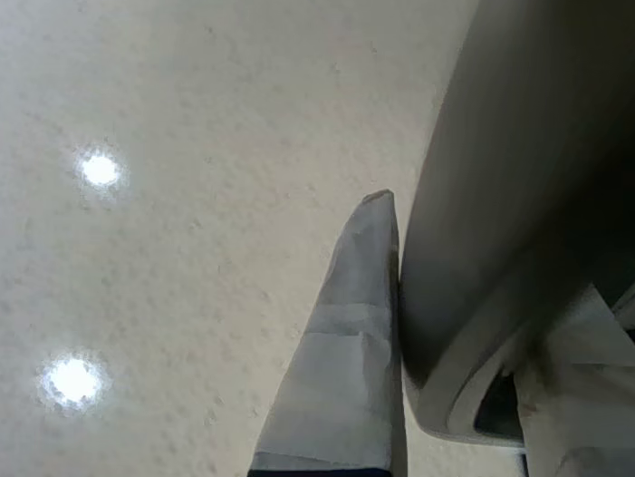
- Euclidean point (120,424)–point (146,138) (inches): 6
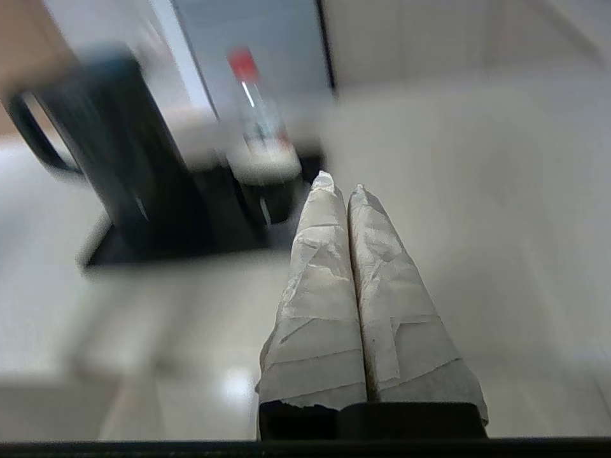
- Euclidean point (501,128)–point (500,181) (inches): 5
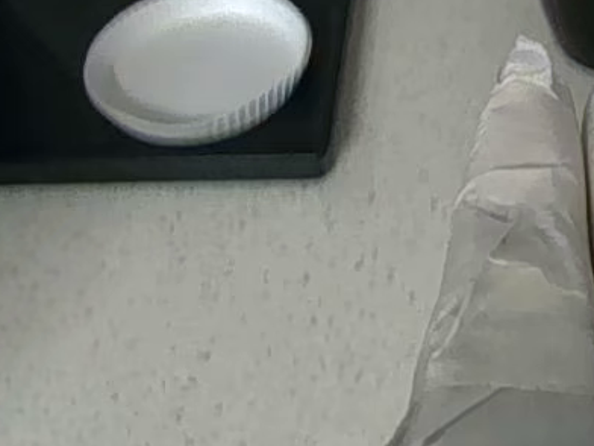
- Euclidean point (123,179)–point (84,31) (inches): 4
